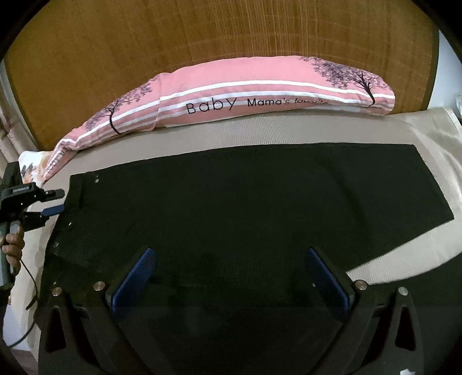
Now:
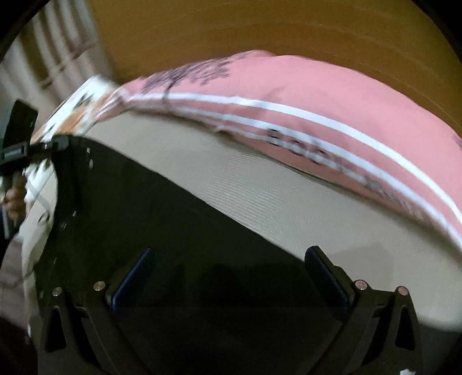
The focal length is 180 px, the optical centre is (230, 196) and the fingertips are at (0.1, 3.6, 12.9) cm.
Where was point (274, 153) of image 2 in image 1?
[195, 118]
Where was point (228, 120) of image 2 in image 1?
[160, 112]
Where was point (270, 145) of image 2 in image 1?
[190, 114]
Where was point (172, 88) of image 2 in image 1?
[113, 114]
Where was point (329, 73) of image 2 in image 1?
[211, 64]
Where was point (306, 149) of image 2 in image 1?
[209, 104]
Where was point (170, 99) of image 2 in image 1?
[115, 121]
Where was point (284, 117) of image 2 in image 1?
[192, 94]
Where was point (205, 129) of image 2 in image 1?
[143, 132]
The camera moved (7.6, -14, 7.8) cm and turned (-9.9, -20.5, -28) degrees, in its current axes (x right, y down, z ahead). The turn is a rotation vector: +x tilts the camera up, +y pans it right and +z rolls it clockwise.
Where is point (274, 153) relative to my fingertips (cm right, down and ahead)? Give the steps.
Match in image 1: (195, 118)
Lens distortion: too large to triangulate
Depth ≈ 19.9 cm
Right of the camera ≈ 5.1 cm
Down from the camera ≈ -5.0 cm
Offset = (right, down, depth) - fingertips = (5.1, -5.0, 19.9) - (0.1, 3.6, 12.9) = (5.0, -8.6, 7.0) cm
If I closed now, would that point be between the fingertips? no
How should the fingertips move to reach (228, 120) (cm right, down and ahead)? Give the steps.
Match in image 1: (160, 112)
Lens distortion: too large to triangulate
Depth ≈ 20.0 cm
Right of the camera ≈ -0.2 cm
Down from the camera ≈ -9.1 cm
Offset = (right, down, depth) - fingertips = (-0.2, -9.1, 20.0) - (0.1, 3.6, 12.9) = (-0.3, -12.7, 7.1) cm
If I closed now, would that point be between the fingertips? no
